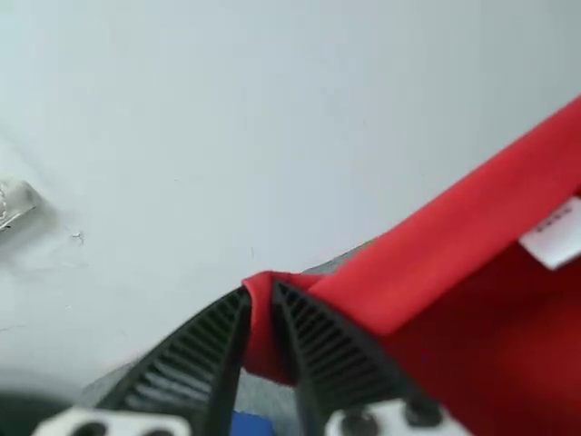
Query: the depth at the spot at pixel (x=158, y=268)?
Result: 55.1 centimetres
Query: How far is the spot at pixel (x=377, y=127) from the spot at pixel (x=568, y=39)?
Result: 20.7 centimetres
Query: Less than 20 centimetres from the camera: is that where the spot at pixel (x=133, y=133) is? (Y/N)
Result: N
